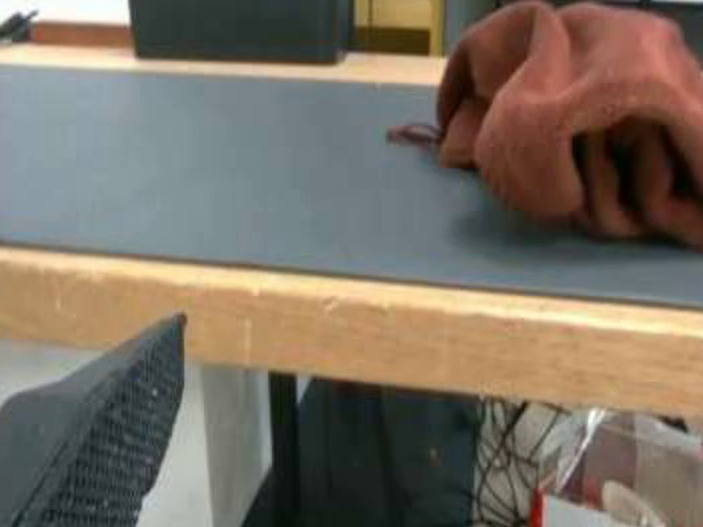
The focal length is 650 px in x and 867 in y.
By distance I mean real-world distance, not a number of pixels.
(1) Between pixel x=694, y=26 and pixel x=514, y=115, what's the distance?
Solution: 2.387 m
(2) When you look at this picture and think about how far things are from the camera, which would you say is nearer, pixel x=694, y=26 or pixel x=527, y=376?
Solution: Pixel x=527, y=376
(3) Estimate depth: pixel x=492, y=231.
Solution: 0.243 m
